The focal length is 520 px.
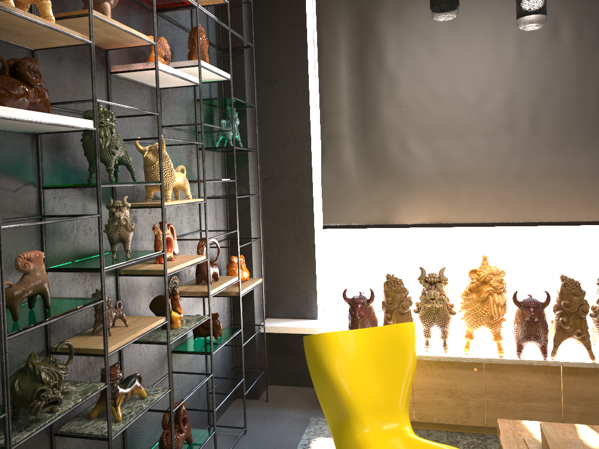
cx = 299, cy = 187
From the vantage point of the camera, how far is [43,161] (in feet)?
6.94

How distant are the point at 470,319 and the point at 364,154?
1480 millimetres

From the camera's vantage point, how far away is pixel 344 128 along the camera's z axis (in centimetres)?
412

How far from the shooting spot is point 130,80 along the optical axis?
9.01 ft

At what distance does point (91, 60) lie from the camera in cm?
201

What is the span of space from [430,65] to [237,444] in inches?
119

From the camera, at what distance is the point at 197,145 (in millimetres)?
3530

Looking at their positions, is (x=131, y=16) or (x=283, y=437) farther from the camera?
(x=283, y=437)

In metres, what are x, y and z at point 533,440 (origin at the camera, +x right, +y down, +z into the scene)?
(1.21, 1.31, 2.67)

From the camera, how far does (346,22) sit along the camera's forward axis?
13.4 feet

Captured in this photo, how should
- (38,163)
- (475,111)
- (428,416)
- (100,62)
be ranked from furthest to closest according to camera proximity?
(475,111) → (428,416) → (100,62) → (38,163)

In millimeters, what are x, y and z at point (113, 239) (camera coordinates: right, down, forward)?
(-808, 227, 2243)

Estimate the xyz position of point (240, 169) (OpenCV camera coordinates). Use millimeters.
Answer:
(-462, -138, 4026)

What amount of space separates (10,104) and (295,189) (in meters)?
2.70

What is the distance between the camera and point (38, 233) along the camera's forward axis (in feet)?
6.80

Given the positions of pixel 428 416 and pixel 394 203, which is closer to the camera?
pixel 428 416

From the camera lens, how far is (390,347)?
2.85 meters

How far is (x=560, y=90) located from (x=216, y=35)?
257 centimetres

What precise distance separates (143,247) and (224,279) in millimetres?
722

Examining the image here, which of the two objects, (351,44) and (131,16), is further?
(351,44)

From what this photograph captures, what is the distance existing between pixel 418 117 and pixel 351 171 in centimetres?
66

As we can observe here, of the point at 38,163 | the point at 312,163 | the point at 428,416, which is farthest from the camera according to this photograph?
the point at 312,163

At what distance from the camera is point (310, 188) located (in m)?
4.20
